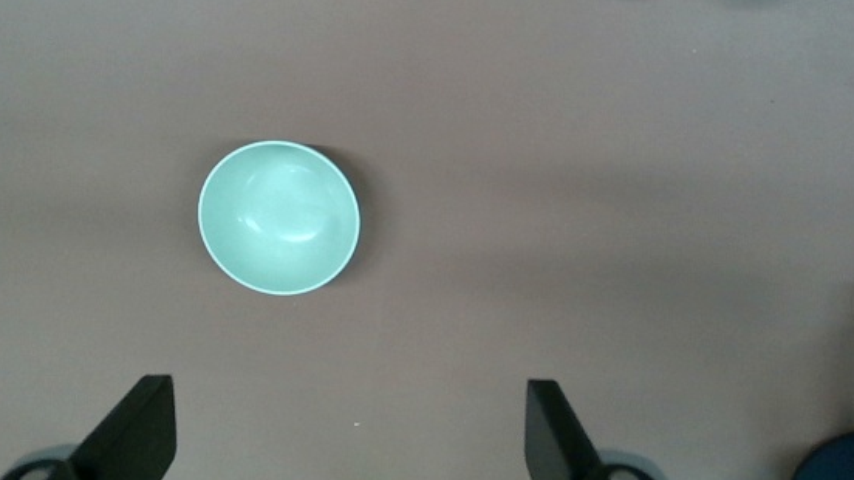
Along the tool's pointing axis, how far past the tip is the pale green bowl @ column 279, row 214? 38.2 cm
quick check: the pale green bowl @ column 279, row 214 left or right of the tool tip left
